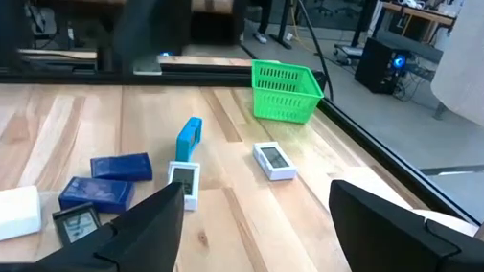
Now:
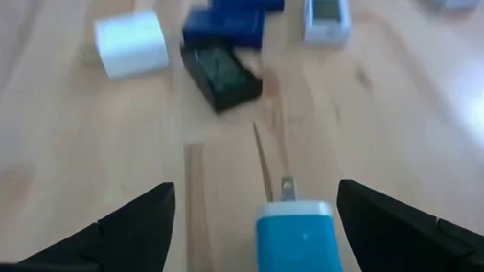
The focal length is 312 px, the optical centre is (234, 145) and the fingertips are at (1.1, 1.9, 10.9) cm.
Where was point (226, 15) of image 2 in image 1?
[100, 185]
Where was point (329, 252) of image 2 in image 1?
out of view
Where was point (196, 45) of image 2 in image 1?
[69, 211]
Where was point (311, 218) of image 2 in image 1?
out of view
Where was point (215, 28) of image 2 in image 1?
[88, 196]
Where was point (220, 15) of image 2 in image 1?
[95, 185]
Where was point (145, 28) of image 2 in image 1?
[21, 201]
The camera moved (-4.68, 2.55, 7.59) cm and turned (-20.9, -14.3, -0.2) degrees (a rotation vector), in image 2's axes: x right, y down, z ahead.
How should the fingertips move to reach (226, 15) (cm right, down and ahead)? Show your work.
Match in image 1: (100, 185)
Lens distortion: small
Corrected for the turn = (100, 185) rotated by (20.9, 14.3, 0.2) degrees = (184, 70)
Parallax in y = 70 - 15 = 55 px
Pixels from centre = 70 - 145 = -75 px
Depth = (focal length * move down - pixels from centre * move ahead) / parallax = (312 * 2.55 - (-75) * 7.59) / 55 = (795.6 - (-569.25)) / 55 = 1364.85 / 55 = 24.8 cm
Right of the camera = (x - centre x) * depth / focal length = (226 - 234) * 24.8 / 312 = -0.6 cm
Down from the camera = (y - centre y) * depth / focal length = (15 - 145) * 24.8 / 312 = -10.3 cm
From the fingertips = (right, down, depth) - fingertips = (-0.6, -10.3, 24.8) - (1.1, 1.9, 10.9) = (-1.7, -12.2, 13.9) cm
Between the fingers? no
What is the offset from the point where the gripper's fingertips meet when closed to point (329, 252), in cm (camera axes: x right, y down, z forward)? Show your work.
Match in image 1: out of view, so can't triangulate
Estimated depth ≈ 11.9 cm
Right of the camera = (x - centre x) * depth / focal length = (329 - 234) * 11.9 / 312 = 3.6 cm
Down from the camera = (y - centre y) * depth / focal length = (252 - 145) * 11.9 / 312 = 4.1 cm
From the fingertips = (right, down, depth) - fingertips = (3.6, 4.1, 11.9) - (1.1, 1.9, 10.9) = (2.5, 2.2, 1.0) cm
Between the fingers? no
